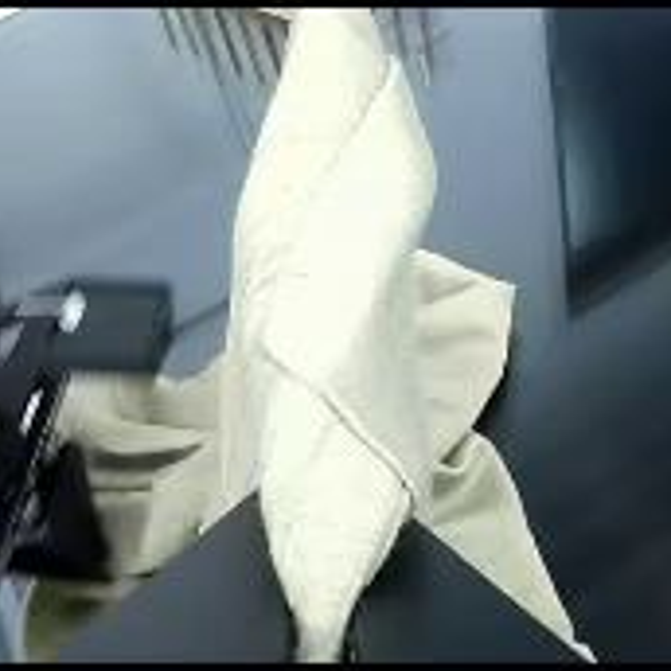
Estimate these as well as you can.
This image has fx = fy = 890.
### For this image, determine the depth of pixel (150, 76). Tell me briefly.
About 87.6 cm from the camera.

### Please tell me the depth of pixel (540, 555) as seen from the camera. Tell me briefly.
45.0 cm from the camera.

### pixel (536, 438) or pixel (56, 204) nearer to camera
Tell me briefly.
Pixel (536, 438), I think.

### Not the pixel distance, the real one: how far is pixel (150, 76) from pixel (56, 204)? Tell me briefly.
About 18.5 cm apart.

### i need the depth for pixel (142, 79)
Tell me briefly.
87.5 cm.

